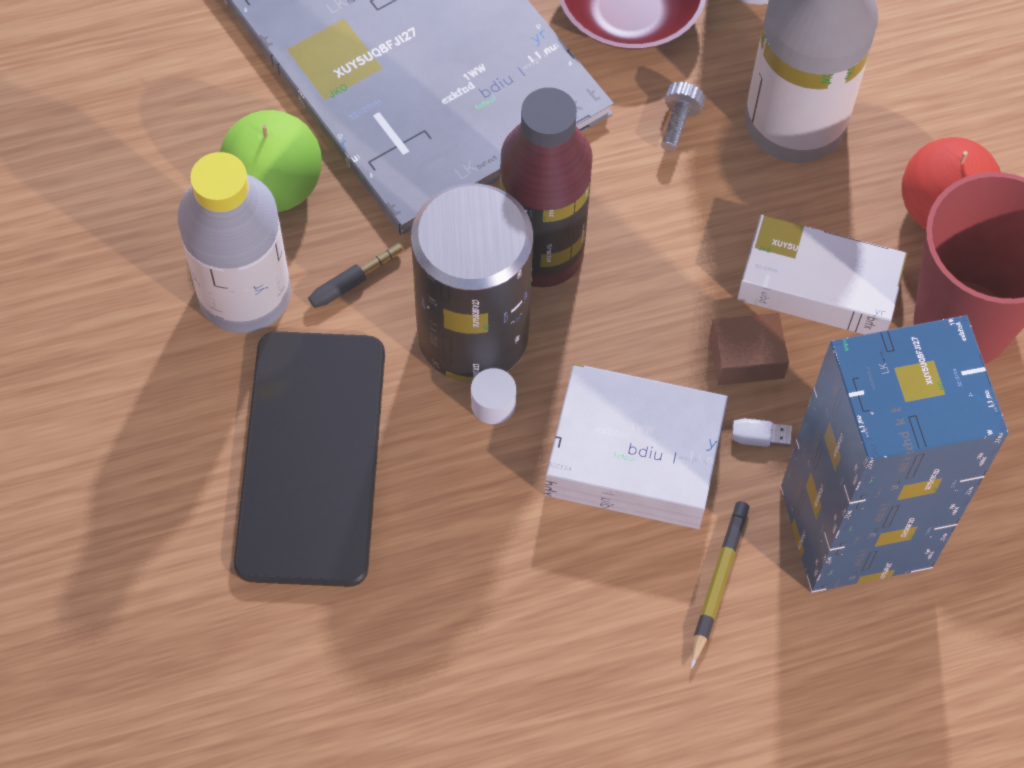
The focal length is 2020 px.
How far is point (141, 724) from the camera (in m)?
1.093
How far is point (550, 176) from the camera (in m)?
1.110
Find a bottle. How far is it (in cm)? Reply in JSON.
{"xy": [550, 182], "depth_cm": 111.2}
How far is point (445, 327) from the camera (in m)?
1.125
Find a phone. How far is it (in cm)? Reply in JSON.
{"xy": [311, 460], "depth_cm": 115.3}
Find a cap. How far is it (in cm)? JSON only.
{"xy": [493, 396], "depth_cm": 115.8}
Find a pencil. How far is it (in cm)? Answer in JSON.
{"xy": [719, 578], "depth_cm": 112.5}
